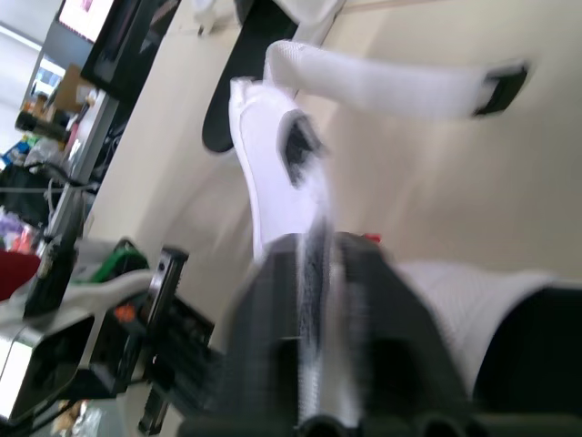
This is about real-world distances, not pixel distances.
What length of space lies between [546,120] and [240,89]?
0.397 ft

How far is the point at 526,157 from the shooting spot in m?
0.141

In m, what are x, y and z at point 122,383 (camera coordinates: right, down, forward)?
(-0.084, 0.080, 0.177)

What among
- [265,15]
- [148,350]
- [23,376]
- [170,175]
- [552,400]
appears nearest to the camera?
[552,400]

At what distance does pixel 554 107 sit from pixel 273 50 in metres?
0.115

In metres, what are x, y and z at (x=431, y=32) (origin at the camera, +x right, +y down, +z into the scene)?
(0.078, -0.106, 0.196)

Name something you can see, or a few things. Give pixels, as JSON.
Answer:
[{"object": "white strap", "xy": [314, 247]}]

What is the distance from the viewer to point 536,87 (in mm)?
146

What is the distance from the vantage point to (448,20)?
0.190m

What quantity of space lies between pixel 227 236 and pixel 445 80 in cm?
19.5

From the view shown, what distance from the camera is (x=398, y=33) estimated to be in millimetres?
215

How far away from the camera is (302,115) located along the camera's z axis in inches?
4.20

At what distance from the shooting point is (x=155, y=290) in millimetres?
191

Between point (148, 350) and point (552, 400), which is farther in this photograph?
point (148, 350)

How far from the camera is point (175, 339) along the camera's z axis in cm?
19.5

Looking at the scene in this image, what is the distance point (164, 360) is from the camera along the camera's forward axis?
0.622 feet

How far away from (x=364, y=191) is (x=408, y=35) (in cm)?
9.9

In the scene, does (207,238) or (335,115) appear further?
(207,238)
